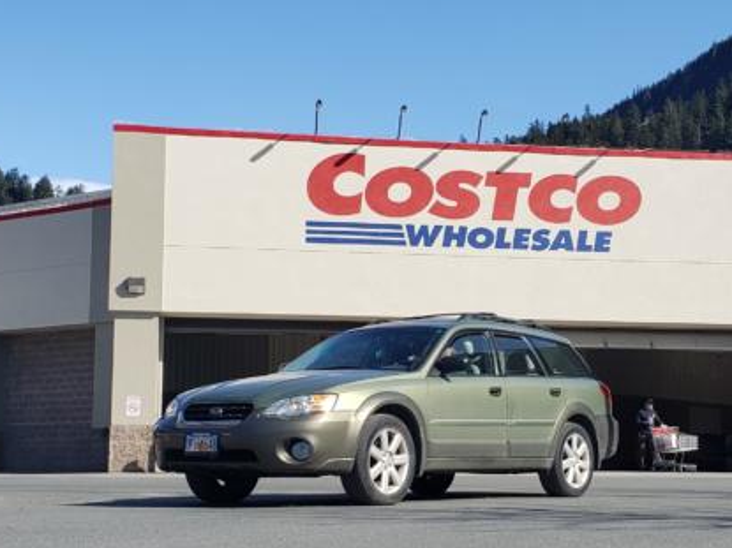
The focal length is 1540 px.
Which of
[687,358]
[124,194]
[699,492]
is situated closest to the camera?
[699,492]

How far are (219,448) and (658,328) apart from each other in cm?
2114

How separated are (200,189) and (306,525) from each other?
20.6 metres

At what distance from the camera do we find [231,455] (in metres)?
11.7

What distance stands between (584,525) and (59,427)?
2323cm

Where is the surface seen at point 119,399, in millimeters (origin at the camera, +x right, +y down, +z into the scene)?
(-4602, 2344, 29448)

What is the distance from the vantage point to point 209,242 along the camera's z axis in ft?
97.9

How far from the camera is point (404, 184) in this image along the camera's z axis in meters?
30.8

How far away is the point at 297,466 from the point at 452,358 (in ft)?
6.40

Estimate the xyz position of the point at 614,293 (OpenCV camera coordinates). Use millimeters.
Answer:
(5041, 396, 31029)

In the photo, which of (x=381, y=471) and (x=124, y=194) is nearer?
(x=381, y=471)

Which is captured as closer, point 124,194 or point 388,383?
point 388,383

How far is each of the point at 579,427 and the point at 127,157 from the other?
17353 mm

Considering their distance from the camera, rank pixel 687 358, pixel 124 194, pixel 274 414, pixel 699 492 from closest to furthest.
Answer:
pixel 274 414
pixel 699 492
pixel 124 194
pixel 687 358

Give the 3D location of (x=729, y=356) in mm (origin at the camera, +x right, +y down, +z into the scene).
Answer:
(8607, 1974, 36028)

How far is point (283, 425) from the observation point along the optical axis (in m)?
11.6

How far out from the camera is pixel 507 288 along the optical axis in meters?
30.8

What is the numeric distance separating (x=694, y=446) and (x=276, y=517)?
2227cm

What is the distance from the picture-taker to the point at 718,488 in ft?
59.9

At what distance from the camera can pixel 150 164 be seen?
29.8 metres

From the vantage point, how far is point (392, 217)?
30.7m

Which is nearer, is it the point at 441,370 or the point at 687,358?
the point at 441,370

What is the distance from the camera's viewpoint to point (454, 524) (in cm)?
1013
